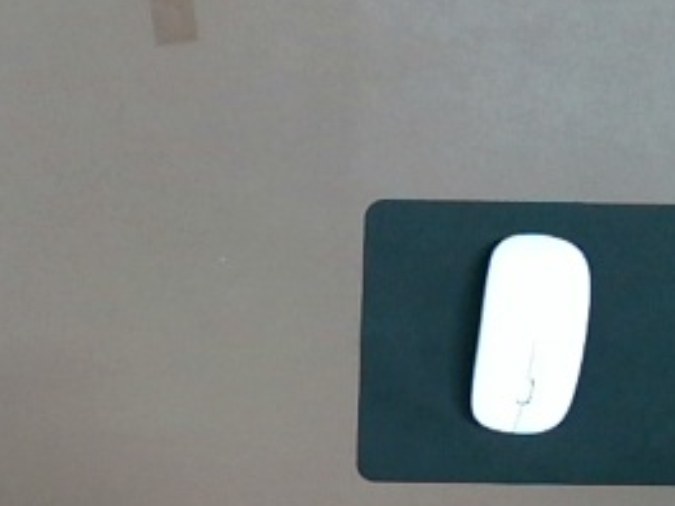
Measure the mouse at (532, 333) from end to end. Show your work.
Physical size: about 11.1 cm
Endpoints: (518, 432), (547, 235)
Size in the image = sqrt((547 - 518)^2 + (432 - 235)^2) = 199 px
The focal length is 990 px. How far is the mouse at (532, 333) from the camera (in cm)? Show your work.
Distance = focal length * physical size / size in the image = 990 * 11.1 / 199 = 55.2 cm
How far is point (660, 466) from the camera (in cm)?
57.3
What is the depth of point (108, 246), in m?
0.563
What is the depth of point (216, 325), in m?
0.567
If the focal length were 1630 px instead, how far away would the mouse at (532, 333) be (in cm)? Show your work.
Distance = focal length * physical size / size in the image = 1630 * 11.1 / 199 = 90.9 cm
